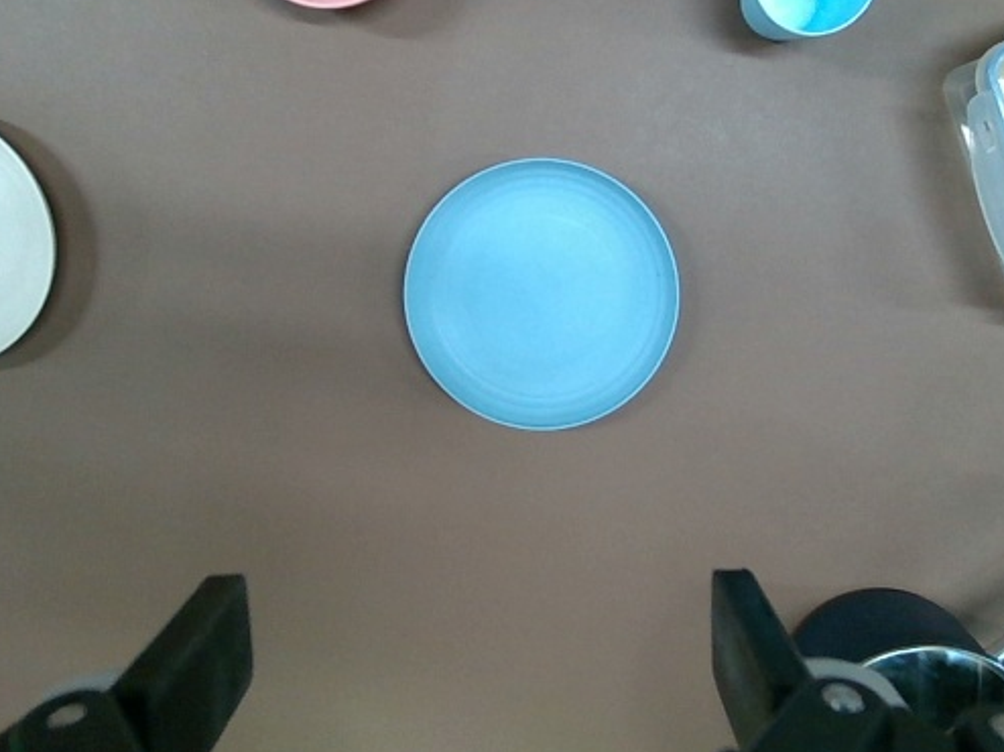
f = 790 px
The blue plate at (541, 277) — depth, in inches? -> 23.1in
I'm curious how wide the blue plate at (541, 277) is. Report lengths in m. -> 0.201m
